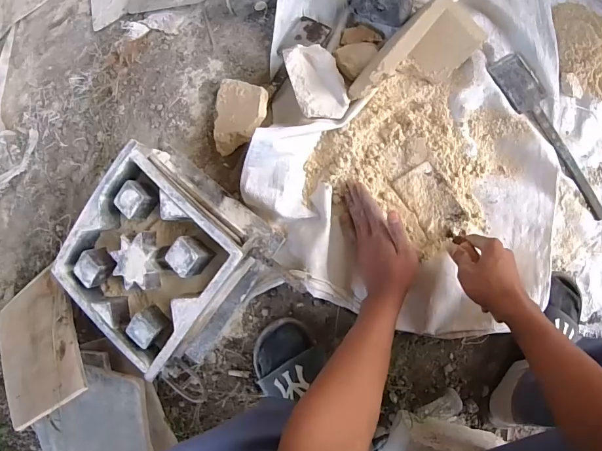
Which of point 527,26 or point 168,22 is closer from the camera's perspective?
point 527,26

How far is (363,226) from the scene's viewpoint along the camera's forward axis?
0.57 m

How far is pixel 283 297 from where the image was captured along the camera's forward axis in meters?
0.63

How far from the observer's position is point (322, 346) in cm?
61.2

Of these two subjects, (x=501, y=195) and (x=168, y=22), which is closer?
(x=501, y=195)

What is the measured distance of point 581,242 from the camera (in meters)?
0.56

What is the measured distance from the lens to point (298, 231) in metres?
0.60

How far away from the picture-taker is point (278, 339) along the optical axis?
0.60 metres

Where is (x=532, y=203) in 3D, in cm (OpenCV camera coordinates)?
(36.6, -4.0, 56.8)

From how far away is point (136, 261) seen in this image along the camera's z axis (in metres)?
0.50

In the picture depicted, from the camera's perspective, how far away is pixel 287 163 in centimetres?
56.9

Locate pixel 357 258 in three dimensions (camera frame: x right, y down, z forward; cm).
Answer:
(8.3, 4.9, 59.0)

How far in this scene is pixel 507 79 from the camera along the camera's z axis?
0.57 m

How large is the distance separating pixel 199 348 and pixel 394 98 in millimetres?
505

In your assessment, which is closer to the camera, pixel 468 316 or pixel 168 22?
pixel 468 316

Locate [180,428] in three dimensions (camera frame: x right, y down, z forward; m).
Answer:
(-0.230, 0.346, 0.627)

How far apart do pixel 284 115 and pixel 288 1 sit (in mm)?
194

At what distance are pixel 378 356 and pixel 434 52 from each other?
44.5 centimetres

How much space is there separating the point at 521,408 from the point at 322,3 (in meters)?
0.72

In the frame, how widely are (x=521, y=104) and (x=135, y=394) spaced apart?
0.78 meters

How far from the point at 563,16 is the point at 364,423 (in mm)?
735
